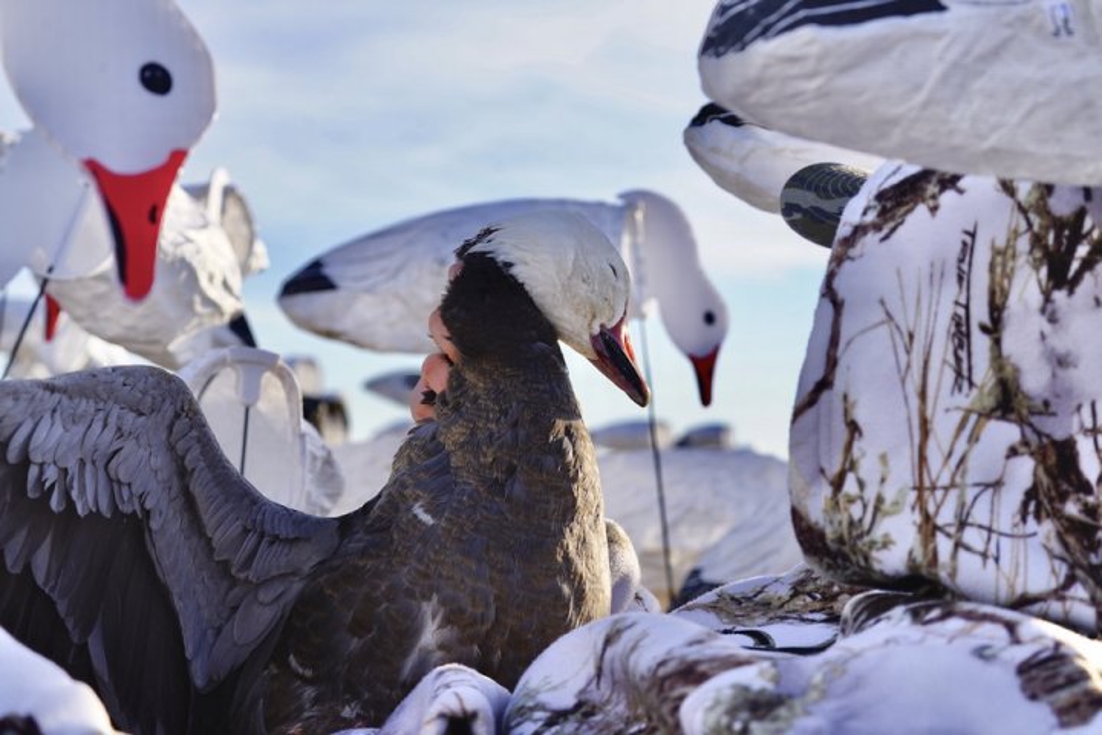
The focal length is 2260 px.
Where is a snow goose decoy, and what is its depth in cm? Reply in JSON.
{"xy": [420, 262], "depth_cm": 292.9}
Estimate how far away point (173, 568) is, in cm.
159.6
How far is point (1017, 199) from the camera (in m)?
1.408
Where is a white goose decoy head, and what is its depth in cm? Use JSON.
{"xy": [677, 282], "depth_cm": 326.8}
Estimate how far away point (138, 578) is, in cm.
159.0
